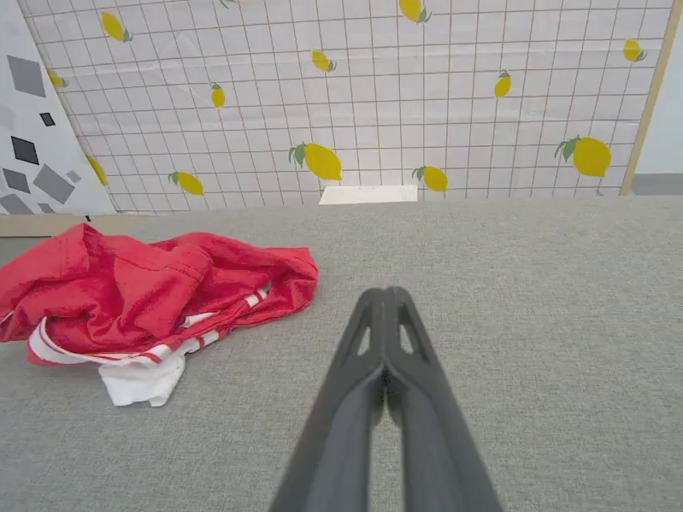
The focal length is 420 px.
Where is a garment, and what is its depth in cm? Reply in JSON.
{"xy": [141, 299], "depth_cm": 26.2}
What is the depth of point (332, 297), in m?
0.323
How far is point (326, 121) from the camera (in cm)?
89.9
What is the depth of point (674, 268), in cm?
32.3
